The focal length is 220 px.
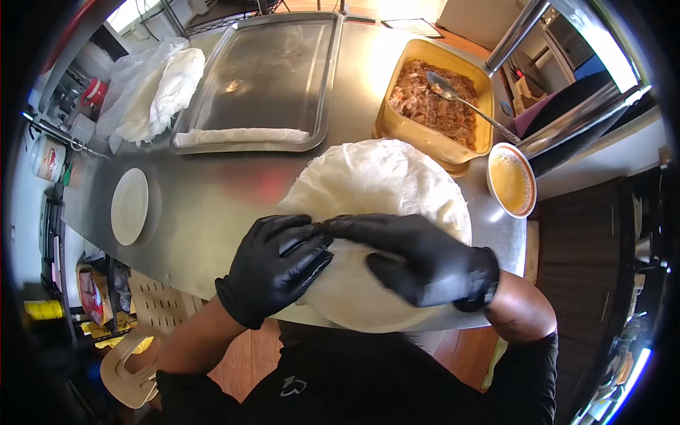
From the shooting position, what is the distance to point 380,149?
269 millimetres

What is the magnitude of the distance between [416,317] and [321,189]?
0.209 metres

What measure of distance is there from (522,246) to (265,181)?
0.528 m

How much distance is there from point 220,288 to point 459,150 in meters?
0.335

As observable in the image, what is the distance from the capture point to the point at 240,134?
284 mm

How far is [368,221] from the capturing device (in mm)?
192

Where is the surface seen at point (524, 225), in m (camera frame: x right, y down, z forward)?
(0.338, 0.019, 0.299)

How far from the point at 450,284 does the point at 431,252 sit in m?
0.035

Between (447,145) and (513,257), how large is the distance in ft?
0.777

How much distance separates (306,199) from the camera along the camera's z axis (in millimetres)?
263

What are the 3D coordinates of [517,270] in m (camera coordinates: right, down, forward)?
(0.314, 0.098, 0.286)

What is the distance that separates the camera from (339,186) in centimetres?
26.8

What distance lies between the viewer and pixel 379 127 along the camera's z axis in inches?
11.79

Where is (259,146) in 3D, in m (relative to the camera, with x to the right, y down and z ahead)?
(-0.124, -0.104, 0.300)

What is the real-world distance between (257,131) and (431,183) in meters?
0.254

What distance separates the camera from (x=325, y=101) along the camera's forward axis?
29.6 cm

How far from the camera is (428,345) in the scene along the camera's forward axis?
450 millimetres

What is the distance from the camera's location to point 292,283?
0.210 meters
